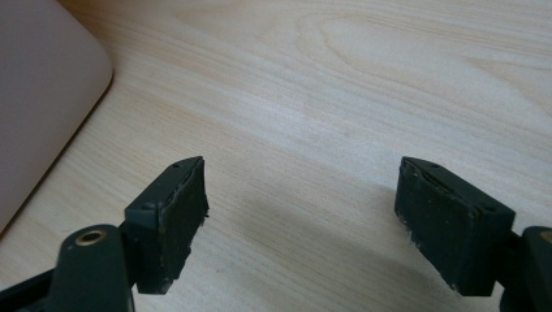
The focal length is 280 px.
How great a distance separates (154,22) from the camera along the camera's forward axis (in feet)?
0.556

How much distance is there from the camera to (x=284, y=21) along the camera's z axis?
0.494 feet

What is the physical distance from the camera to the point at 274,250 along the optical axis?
0.365 feet

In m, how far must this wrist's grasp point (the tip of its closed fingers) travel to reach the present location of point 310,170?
0.009

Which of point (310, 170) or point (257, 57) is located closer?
point (310, 170)

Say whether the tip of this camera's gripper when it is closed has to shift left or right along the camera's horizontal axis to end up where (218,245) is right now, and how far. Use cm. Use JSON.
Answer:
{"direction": "left", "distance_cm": 3.2}

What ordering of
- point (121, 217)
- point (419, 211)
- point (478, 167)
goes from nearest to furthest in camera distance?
point (419, 211) < point (478, 167) < point (121, 217)

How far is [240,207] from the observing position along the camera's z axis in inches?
4.72

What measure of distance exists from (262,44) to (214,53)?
0.087ft

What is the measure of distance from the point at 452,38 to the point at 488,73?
0.075 ft

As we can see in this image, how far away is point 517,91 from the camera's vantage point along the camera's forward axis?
11.5cm

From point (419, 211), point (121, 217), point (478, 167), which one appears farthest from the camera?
point (121, 217)

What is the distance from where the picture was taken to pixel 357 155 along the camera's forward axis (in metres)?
0.118

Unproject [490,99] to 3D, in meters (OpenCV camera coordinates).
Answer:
(0.089, -0.023, 0.116)

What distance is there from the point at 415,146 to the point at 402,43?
52 millimetres

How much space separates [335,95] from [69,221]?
0.452 feet

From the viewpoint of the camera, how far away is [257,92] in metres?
0.138

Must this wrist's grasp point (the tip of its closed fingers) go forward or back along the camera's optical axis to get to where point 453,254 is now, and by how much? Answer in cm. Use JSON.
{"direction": "back", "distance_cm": 4.5}

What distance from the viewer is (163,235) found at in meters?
0.065

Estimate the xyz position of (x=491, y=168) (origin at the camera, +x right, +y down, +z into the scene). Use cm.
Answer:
(8.2, 0.5, 10.7)

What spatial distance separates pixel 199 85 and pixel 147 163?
1.86 inches

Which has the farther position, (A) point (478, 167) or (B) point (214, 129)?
(B) point (214, 129)

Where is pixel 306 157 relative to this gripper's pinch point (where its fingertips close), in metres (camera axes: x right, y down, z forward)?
(0.005, -0.006, 0.010)

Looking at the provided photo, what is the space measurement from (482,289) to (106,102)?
17.8 centimetres

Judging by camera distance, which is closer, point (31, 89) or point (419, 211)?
point (419, 211)

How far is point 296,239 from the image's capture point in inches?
4.37

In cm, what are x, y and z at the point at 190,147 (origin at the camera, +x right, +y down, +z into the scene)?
(-4.0, -0.4, 13.4)
